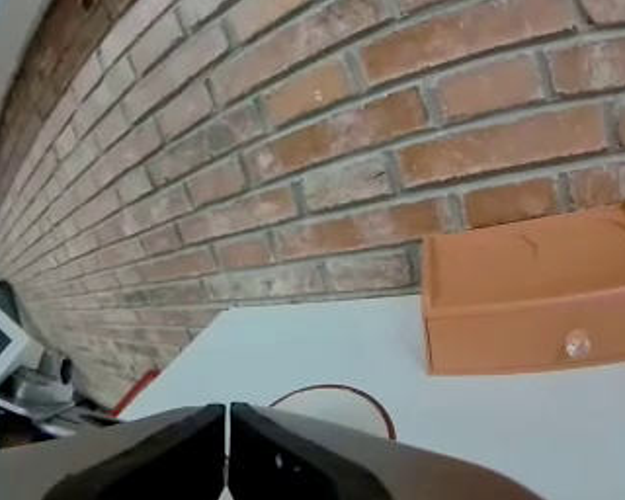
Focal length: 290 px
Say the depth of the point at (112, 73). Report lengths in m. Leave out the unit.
0.39
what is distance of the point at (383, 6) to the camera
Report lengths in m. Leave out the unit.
0.27
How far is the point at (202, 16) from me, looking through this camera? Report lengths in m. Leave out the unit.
0.31
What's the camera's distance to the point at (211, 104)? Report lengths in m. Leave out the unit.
0.37
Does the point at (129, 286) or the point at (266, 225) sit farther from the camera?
point at (129, 286)
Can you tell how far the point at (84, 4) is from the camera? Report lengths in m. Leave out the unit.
0.33
